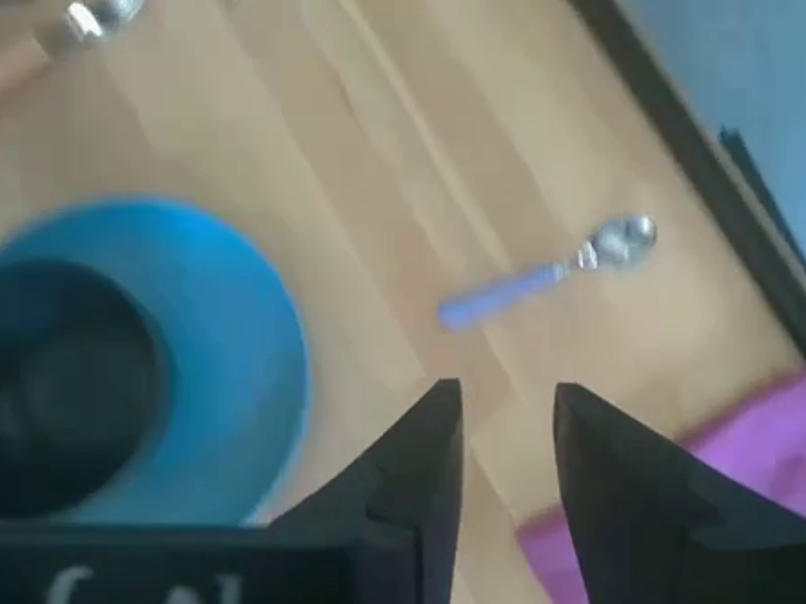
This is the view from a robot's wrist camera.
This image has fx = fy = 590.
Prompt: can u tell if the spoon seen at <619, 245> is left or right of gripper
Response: Right

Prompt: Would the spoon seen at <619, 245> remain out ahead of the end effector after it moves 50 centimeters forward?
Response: No

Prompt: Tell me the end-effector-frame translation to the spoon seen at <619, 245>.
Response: Right 11.0 centimeters, then down 4.1 centimeters, then forward 32.8 centimeters

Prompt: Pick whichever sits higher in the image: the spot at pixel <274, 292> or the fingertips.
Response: The spot at pixel <274, 292>

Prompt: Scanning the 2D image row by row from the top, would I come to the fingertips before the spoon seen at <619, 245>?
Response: No

